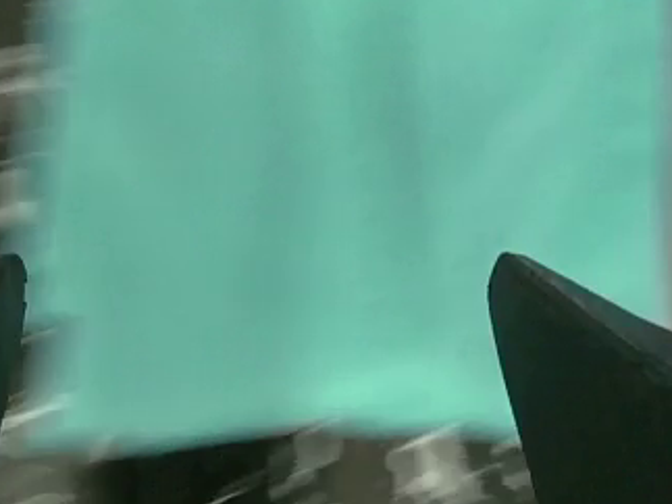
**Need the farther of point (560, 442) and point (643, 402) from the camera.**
point (560, 442)

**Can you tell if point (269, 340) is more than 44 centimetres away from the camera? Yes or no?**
No

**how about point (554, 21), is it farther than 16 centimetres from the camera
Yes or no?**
Yes

